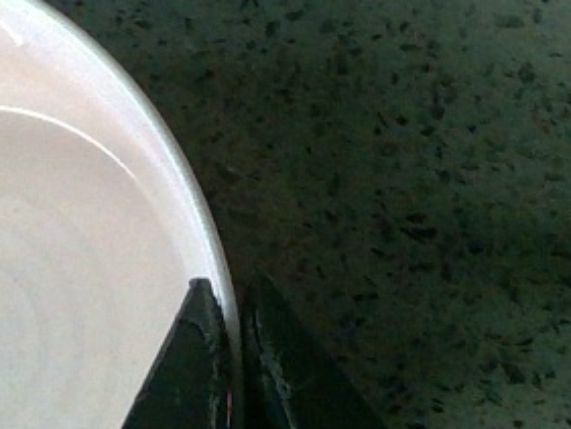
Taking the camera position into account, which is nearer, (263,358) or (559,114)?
(263,358)

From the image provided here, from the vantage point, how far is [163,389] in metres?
0.08

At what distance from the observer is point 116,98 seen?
0.10 m

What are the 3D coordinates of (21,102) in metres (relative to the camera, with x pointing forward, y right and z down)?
(0.136, -0.046, -0.019)

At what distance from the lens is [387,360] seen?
0.13 metres

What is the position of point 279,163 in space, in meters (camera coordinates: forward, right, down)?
(0.135, -0.001, -0.009)

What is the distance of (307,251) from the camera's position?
0.13 metres

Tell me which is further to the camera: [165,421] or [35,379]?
[35,379]

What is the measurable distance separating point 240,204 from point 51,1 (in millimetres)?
52

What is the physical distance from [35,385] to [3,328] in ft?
0.04

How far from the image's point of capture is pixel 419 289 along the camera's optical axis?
0.13 m

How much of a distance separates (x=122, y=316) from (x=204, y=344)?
54 millimetres

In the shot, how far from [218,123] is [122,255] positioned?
0.091ft

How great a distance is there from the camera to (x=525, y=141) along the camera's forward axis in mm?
130

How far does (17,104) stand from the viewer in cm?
13.6

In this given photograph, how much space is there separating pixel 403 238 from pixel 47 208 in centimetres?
6.0

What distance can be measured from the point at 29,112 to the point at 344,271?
0.06 metres

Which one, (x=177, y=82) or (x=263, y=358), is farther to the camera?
(x=177, y=82)

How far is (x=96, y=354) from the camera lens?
137mm

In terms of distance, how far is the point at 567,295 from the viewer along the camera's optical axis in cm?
12.9

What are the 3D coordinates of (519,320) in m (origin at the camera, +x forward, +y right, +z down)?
(0.130, 0.034, 0.015)
